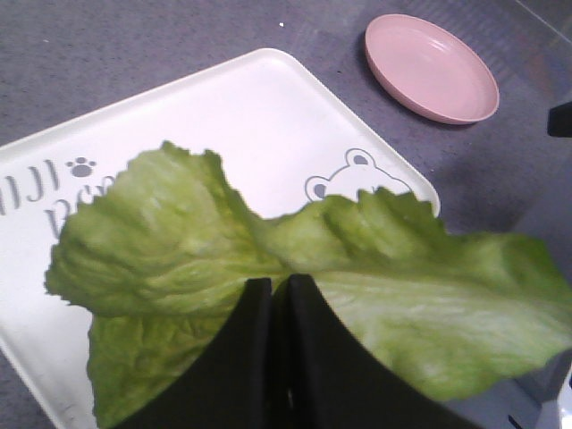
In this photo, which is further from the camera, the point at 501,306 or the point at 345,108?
the point at 345,108

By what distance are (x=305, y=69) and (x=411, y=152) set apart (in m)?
0.15

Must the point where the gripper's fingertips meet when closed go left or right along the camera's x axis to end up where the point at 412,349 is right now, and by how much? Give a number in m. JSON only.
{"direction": "right", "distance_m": 0.038}

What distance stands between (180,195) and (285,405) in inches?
2.30

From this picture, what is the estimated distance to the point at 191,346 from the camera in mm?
123

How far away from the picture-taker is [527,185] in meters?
0.54

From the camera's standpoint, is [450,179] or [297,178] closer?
[297,178]

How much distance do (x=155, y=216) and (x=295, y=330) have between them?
0.162 feet

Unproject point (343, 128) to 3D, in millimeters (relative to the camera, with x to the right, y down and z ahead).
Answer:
(75, -74, 482)

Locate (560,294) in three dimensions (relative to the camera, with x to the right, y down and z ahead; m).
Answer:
(0.084, 0.029, 0.130)

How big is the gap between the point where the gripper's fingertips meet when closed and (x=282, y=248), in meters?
0.02

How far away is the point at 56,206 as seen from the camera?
33.2 cm

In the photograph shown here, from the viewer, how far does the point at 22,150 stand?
13.60 inches

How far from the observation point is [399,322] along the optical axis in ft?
0.41

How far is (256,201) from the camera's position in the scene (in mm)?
392

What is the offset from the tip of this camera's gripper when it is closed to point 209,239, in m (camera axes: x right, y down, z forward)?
(-0.019, -0.018, 0.005)

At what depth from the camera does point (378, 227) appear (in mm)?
136

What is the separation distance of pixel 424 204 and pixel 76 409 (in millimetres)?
238

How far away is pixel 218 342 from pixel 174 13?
50.0cm

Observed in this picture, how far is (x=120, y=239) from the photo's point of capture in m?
0.12

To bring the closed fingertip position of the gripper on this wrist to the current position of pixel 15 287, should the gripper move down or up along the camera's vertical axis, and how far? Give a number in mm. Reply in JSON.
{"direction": "down", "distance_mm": 30}

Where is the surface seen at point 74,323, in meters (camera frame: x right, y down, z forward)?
(-0.131, 0.084, 0.292)

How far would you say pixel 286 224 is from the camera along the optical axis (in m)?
0.14

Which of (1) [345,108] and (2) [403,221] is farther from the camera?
(1) [345,108]

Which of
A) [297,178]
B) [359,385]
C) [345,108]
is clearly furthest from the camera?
[345,108]

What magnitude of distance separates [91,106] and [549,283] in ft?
1.24

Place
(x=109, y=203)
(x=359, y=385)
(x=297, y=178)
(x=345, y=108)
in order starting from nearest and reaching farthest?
(x=359, y=385) → (x=109, y=203) → (x=297, y=178) → (x=345, y=108)
